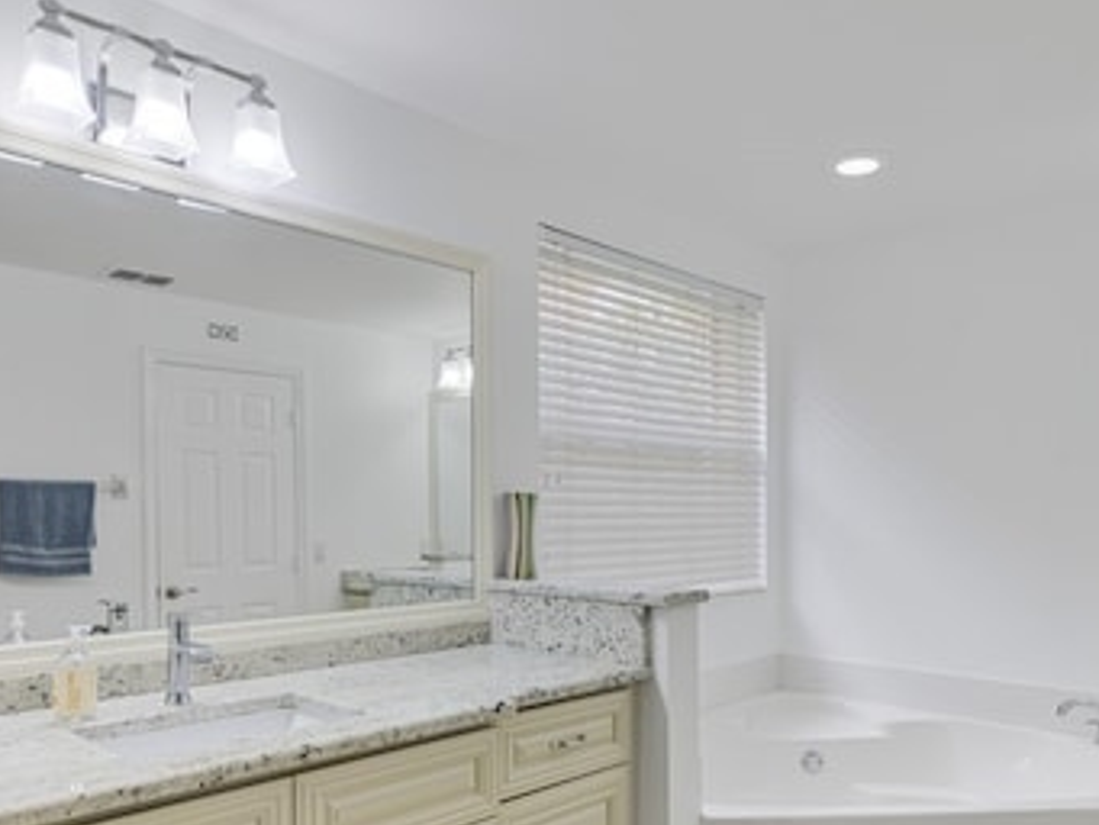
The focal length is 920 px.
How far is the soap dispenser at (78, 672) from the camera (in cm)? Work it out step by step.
Edge pixels: (79, 625), (73, 718)
Physical size ≈ 17.2 cm
Size in pixels = sqrt((79 - 73)^2 + (718 - 625)^2) = 93 px
Distance from the camera = focal length * physical size / size in pixels = 920 * 17.2 / 93 = 170.2 cm
